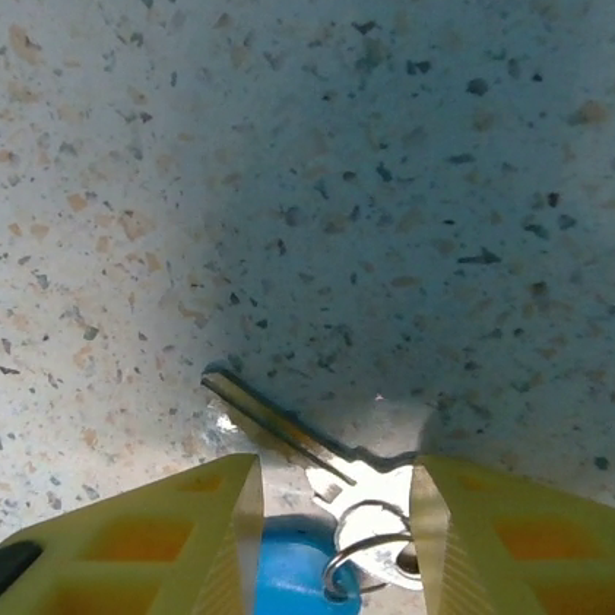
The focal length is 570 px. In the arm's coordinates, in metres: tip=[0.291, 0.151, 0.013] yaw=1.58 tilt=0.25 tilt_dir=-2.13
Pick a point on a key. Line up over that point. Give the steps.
Key: pixel (364, 490)
Going straight down, the gripper lands at: (341, 469)
Error right in the image ≈ 0.004 m
Error up in the image ≈ -0.004 m
Image right, in the arm's axes = (cos(yaw), sin(yaw)) = (cos(1.58), sin(1.58)) = (-0.009, 1.000)
Image up, in the arm's axes = (-sin(yaw), cos(yaw)) = (-1.000, -0.009)
Move = error right * image right + error up * image up = 0.004 * (-0.009, 1.000) + (-0.004) * (-1.000, -0.009) = (0.004, 0.004) m
New position = tip + move = (0.291, 0.151) + (0.004, 0.004) = (0.295, 0.155) m
Distance to move = sqrt(0.004^2 + 0.004^2) = 0.006 m
Lined up already (within 0.02 m)? 0.006 < 0.02, so yes
